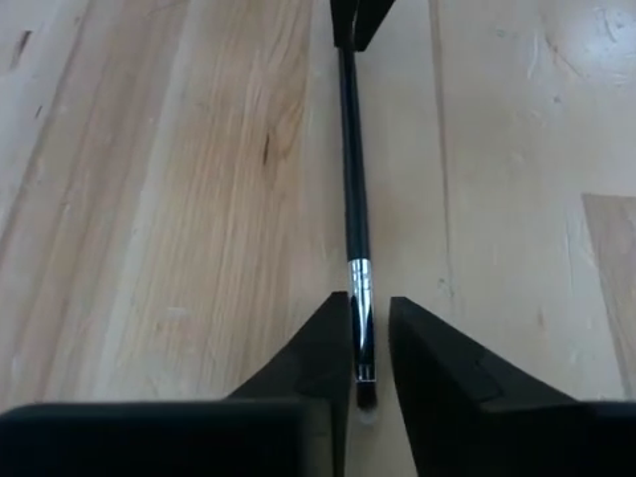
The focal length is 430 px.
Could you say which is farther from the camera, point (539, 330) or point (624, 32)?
point (624, 32)

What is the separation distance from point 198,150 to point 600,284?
8.7cm

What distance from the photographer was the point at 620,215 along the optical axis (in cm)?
8.9

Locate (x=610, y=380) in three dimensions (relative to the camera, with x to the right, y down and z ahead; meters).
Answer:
(0.056, 0.027, 0.079)

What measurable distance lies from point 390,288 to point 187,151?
50 millimetres

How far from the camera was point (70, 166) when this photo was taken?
0.089m

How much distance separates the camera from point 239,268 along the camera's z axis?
0.084 m

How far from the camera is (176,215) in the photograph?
0.087 metres

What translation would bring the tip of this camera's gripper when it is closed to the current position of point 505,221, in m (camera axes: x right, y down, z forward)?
(0.025, -0.024, -0.021)

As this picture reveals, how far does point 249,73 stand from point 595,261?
85 millimetres

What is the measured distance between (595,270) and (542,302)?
14 mm

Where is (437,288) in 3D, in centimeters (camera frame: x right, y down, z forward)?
(2.4, 1.0, 8.3)

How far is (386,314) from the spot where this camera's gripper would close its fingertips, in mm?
28

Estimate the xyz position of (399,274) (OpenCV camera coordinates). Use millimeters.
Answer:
(16, 7, 84)

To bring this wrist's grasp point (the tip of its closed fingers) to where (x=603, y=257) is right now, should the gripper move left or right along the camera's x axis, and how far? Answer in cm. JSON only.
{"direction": "right", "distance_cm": 4.5}

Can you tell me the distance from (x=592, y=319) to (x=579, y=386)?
0.013 metres

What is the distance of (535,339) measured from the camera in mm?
81

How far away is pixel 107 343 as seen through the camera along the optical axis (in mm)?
79

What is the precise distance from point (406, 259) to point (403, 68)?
0.046 meters

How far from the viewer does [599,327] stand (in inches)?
3.23

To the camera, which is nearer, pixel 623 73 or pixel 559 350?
pixel 559 350

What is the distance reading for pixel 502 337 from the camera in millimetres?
81

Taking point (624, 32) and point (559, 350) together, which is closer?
point (559, 350)

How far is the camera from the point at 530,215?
8.9 centimetres
